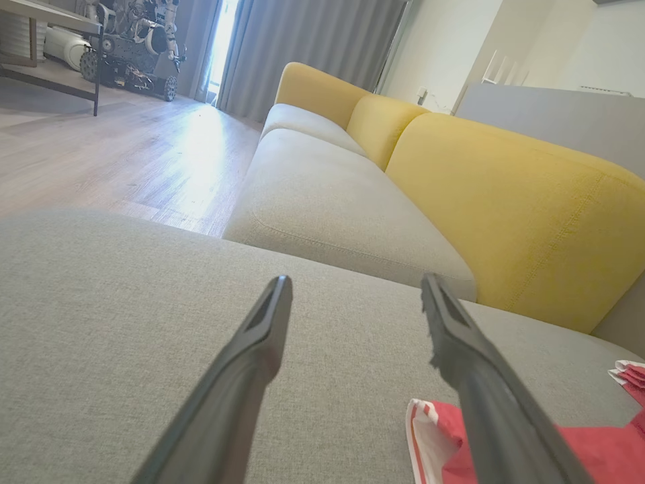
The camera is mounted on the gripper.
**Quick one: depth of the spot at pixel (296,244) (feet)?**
About 2.0 ft.

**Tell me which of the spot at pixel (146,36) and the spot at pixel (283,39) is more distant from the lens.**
The spot at pixel (283,39) is more distant.

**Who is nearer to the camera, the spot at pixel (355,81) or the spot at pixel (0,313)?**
I'd say the spot at pixel (0,313).

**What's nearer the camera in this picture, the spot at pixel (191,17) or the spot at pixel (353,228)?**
The spot at pixel (353,228), I think.

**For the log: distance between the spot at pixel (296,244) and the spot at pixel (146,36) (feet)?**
The distance is about 10.2 ft.

